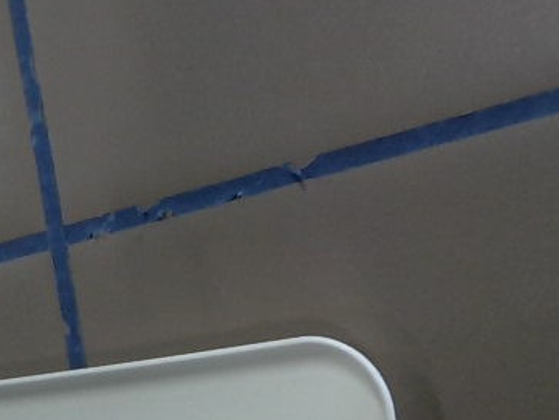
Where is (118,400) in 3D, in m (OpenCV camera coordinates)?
(-0.076, 0.091, 0.345)

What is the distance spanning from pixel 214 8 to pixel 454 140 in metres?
0.131

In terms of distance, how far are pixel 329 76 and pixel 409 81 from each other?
37mm

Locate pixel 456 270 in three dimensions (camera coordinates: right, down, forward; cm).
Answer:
(7.4, 2.5, 29.4)

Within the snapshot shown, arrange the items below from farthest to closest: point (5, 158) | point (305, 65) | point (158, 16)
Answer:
point (5, 158)
point (158, 16)
point (305, 65)

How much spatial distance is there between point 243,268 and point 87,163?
9.8 centimetres

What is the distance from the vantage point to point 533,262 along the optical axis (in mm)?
283

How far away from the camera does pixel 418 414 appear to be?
0.967 feet

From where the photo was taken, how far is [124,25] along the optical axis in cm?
36.0

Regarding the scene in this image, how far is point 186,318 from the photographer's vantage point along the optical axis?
33.8 cm

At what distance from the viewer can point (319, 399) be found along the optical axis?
309 millimetres

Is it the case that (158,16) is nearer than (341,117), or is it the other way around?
(341,117)

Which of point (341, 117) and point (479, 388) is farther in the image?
point (341, 117)

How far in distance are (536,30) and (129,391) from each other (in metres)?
0.244

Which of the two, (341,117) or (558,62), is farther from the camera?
(341,117)

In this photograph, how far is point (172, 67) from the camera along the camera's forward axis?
34.9 cm

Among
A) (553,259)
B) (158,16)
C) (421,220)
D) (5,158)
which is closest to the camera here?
(553,259)

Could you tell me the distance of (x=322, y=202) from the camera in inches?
12.49

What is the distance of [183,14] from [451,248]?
16.9cm

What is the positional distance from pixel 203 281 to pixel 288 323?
4.6 centimetres

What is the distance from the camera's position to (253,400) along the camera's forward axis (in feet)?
1.051

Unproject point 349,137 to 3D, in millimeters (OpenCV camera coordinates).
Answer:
(31, -32, 315)

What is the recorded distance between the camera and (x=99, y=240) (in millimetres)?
357
